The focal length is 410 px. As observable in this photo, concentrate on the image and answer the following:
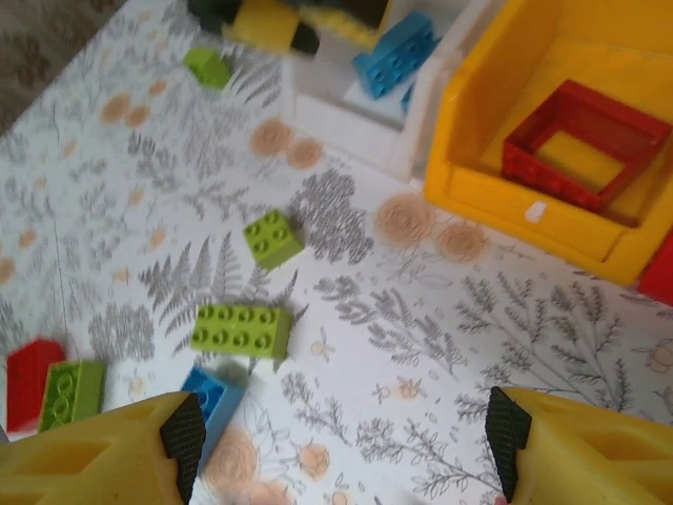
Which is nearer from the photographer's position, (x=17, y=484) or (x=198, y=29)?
(x=17, y=484)

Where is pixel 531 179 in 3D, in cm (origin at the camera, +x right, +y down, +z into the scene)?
(11.3, -4.3, 24.1)

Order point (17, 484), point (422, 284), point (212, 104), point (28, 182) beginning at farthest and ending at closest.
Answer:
point (28, 182) > point (212, 104) > point (422, 284) > point (17, 484)

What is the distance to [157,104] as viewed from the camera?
1.393 feet

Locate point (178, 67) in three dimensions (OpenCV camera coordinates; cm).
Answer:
(-17.3, -19.8, 43.8)

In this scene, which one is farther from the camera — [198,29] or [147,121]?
[198,29]

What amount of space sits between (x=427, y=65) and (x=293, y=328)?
0.182 meters

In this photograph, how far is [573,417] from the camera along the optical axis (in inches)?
2.88

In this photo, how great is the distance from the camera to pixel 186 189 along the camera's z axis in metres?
0.362

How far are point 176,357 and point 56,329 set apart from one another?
0.438 ft

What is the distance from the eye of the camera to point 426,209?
28.1 centimetres

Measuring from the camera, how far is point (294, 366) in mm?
268

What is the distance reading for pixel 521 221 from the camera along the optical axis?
0.223m

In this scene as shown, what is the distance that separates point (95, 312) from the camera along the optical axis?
342mm

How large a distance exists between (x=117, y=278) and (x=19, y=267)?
0.132m

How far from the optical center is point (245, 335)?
26.5 centimetres

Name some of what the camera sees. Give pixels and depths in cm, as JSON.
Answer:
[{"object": "blue brick", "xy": [216, 398], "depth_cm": 26.0}, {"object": "orange-yellow bin", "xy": [473, 158], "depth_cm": 27.0}]

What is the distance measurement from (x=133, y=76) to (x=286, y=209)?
0.290 m
